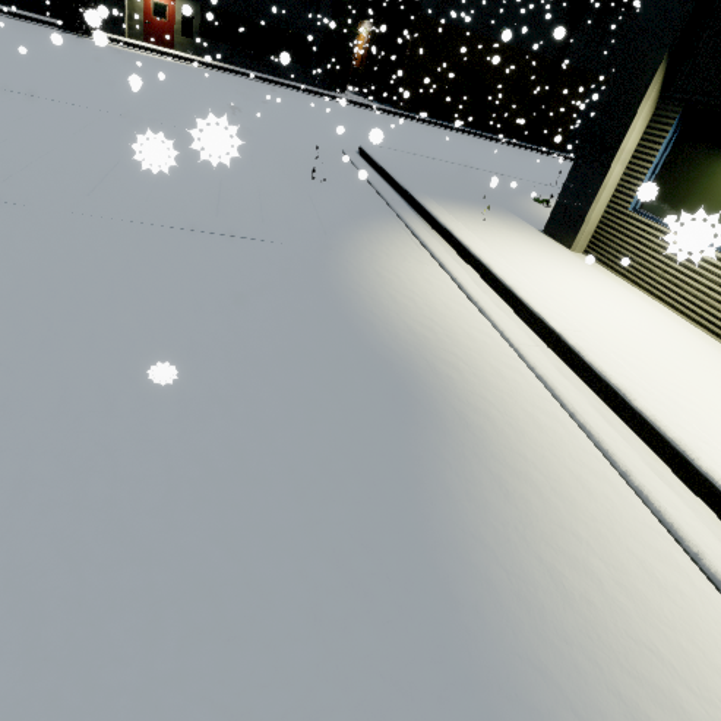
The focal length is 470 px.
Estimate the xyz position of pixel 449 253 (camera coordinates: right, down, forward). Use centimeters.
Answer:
(126, -151, 654)

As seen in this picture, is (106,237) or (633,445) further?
(106,237)

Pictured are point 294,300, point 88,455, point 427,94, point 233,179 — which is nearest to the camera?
point 88,455

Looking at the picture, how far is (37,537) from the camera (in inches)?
79.4

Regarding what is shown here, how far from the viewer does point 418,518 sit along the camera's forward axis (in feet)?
8.45

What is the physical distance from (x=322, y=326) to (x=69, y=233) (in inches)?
103

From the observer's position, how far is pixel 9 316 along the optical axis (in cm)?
322

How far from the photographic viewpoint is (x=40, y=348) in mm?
3006

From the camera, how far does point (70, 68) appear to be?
518 inches

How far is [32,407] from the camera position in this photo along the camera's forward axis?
261 centimetres

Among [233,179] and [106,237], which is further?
[233,179]

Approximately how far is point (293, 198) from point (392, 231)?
1679mm

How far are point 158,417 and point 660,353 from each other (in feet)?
15.5

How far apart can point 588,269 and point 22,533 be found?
7.20 m

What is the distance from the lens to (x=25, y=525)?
6.71 feet

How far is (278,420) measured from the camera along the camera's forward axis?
2.97 metres

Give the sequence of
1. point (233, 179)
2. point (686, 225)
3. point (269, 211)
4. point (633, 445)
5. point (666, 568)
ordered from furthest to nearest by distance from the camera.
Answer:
point (233, 179)
point (269, 211)
point (633, 445)
point (666, 568)
point (686, 225)

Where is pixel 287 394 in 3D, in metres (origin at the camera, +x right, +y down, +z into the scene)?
(-0.50, 0.23, 3.21)

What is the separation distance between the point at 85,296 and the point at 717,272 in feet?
22.2

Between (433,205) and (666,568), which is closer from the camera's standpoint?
(666,568)

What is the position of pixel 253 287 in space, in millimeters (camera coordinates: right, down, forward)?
(-1009, -696, 4441)

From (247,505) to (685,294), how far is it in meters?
6.17

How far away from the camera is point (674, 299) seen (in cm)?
610
